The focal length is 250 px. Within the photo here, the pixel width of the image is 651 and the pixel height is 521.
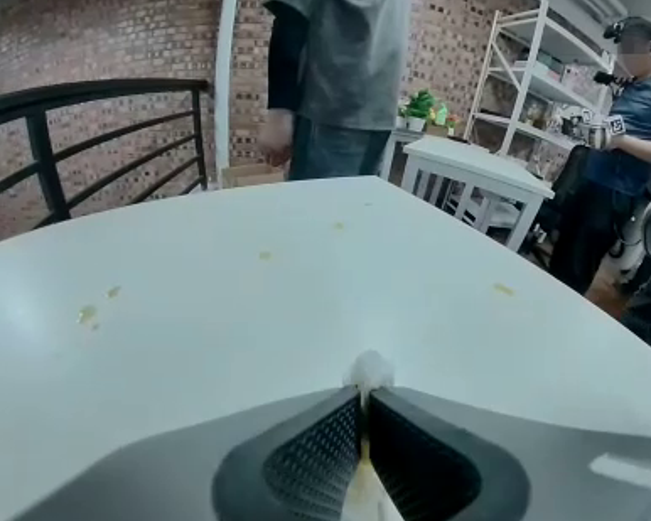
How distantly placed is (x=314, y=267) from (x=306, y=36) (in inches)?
24.72

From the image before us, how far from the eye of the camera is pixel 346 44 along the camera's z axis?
49.9 cm

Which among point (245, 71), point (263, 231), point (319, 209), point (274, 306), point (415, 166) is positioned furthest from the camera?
point (245, 71)

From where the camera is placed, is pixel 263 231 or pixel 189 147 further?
pixel 189 147

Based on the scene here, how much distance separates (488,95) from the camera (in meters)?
1.852

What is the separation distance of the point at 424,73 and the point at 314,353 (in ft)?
8.020

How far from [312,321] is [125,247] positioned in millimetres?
208

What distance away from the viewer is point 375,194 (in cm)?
39.0

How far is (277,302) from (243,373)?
0.195 ft

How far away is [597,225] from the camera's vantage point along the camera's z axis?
80.3cm

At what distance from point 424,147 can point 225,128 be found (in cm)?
161.0

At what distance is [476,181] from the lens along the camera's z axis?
2.672 ft

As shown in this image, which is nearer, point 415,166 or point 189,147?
point 415,166

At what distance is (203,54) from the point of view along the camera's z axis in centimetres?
163.6

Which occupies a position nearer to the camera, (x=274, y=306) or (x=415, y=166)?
(x=274, y=306)

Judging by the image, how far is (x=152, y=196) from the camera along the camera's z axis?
2.230 metres

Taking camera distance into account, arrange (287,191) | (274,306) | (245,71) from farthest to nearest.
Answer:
(245,71), (287,191), (274,306)

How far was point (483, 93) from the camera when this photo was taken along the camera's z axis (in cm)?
184.3

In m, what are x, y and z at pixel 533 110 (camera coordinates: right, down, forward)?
(1.716, -1.314, 1.554)

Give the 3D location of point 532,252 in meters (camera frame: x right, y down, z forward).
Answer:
(1.720, -0.082, 1.723)

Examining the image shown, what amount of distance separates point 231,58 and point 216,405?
237.1cm

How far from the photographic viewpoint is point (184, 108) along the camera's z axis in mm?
1866

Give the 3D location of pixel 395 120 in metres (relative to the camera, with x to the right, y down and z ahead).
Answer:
(0.190, -0.404, 0.659)
